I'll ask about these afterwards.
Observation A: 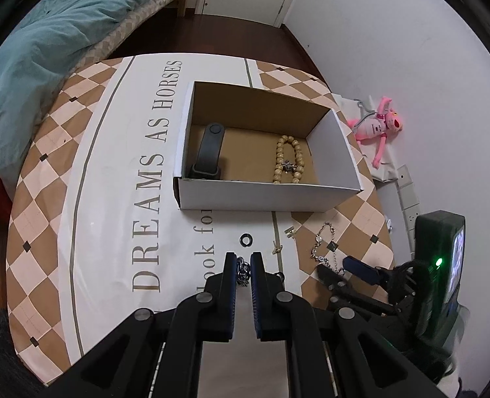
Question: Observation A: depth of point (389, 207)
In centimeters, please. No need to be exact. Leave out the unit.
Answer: 71

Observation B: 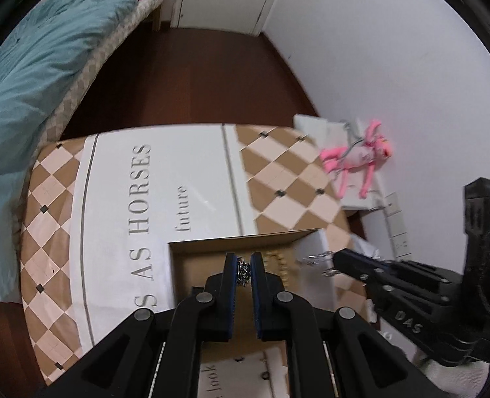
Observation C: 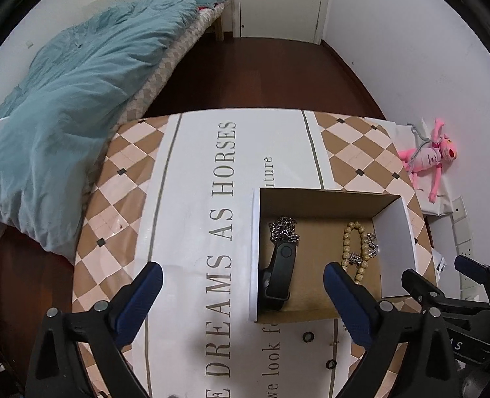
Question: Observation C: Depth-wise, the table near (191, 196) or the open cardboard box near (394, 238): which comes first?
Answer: open cardboard box

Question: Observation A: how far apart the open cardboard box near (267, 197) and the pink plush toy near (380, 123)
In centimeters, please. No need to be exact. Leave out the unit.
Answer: 78

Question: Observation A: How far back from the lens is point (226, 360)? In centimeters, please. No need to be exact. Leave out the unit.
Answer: 15

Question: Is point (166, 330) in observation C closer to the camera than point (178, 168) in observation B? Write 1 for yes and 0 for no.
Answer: 1

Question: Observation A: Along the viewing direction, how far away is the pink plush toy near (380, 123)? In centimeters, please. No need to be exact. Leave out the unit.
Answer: 65

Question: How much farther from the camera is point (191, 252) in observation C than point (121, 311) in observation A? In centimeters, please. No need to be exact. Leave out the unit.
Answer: 8

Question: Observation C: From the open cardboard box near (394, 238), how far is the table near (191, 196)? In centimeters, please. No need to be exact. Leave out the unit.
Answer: 27

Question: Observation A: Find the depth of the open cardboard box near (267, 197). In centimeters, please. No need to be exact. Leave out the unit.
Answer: 18

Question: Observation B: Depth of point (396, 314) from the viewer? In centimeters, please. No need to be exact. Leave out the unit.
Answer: 8

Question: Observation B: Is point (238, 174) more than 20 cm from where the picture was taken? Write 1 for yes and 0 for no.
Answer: 1

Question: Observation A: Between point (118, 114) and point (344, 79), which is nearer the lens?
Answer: point (118, 114)

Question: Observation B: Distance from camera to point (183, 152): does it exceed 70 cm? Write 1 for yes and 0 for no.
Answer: 0

